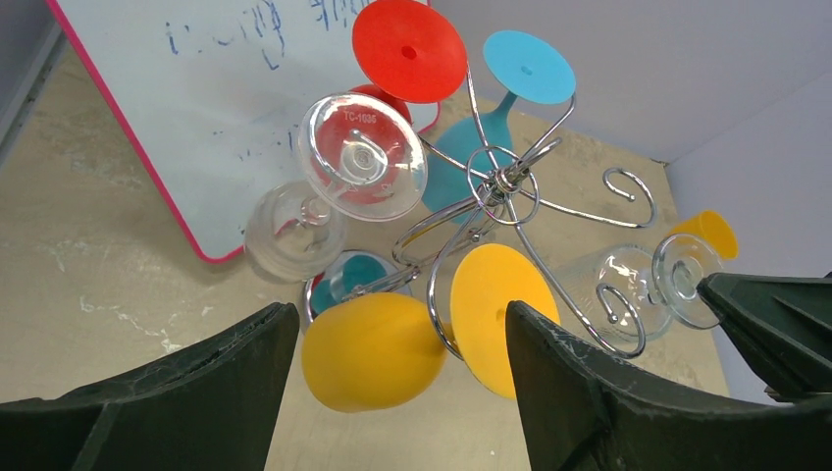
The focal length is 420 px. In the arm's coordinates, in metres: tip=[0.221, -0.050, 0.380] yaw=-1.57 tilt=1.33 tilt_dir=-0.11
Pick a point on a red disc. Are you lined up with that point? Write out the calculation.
Red disc: at (408, 48)
Spot straight below the gripper: (307, 379)
Error right in the image ≈ 0.014 m
Error up in the image ≈ 0.179 m
Image right, in the arm's axes = (cos(yaw), sin(yaw)) = (cos(-1.57), sin(-1.57)) = (0.001, -1.000)
Image up, in the arm's axes = (-sin(yaw), cos(yaw)) = (1.000, 0.001)
Move = error right × image right + error up × image up = 0.014 × (0.001, -1.000) + 0.179 × (1.000, 0.001) = (0.179, -0.014) m
Target = tip + move = (0.221, -0.050) + (0.179, -0.014) = (0.400, -0.064) m
Length of the move = √(0.179² + (-0.014)²) = 0.180 m
Lined up (within 0.02 m)? 0.180 ≥ 0.02, so no
